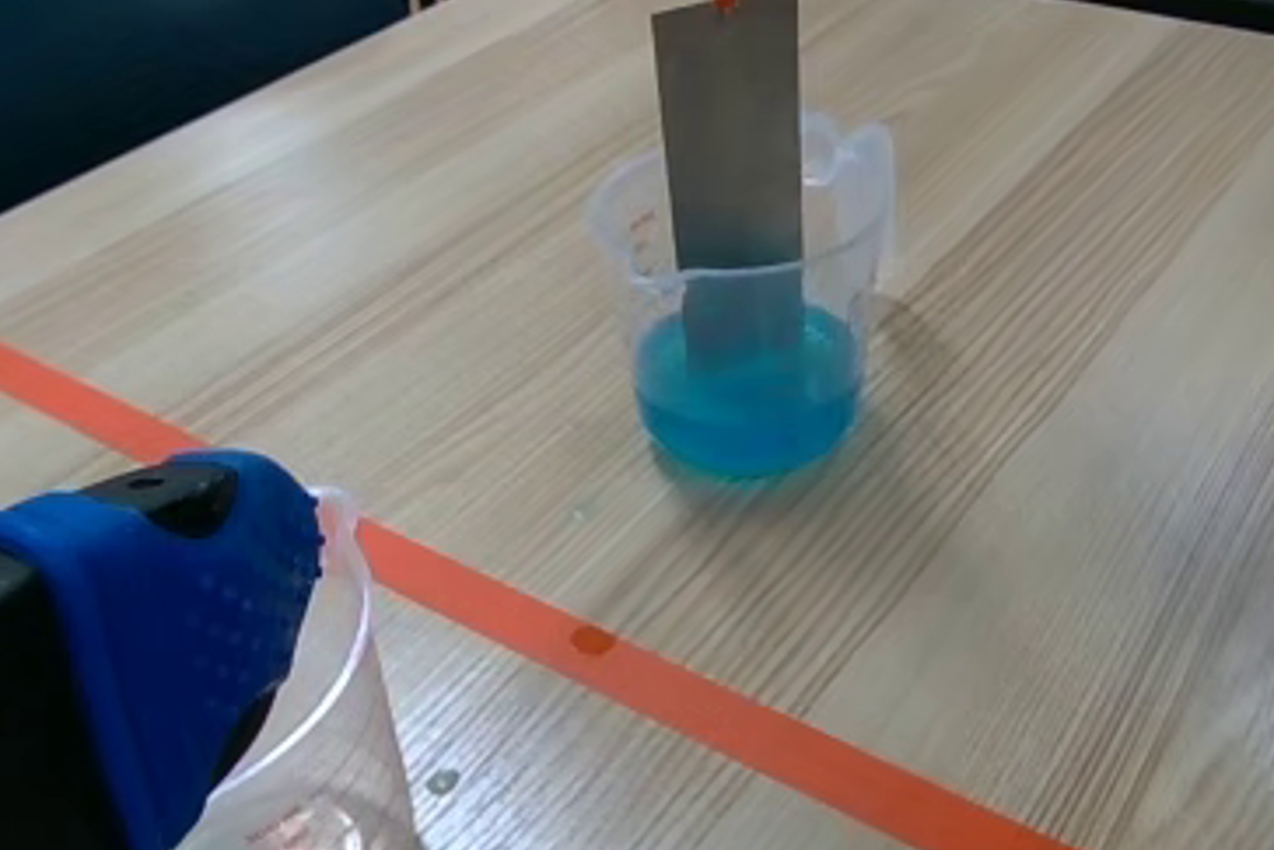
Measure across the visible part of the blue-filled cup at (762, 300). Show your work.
Physical size ≈ 8.1 cm
Opposite edges: (625, 336), (876, 272)
Size in the image = √((876 − 625)² + (336 − 272)²) = 259 px
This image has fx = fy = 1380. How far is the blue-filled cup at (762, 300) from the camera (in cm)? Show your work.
Depth = focal length × physical size ÷ size in the image = 1380 × 8.1 ÷ 259 = 43.2 cm
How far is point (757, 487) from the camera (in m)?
0.45
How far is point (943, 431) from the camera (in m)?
0.47
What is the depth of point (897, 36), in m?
0.74
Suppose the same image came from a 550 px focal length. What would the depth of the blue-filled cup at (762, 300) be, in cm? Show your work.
Depth = focal length × physical size ÷ size in the image = 550 × 8.1 ÷ 259 = 17.2 cm
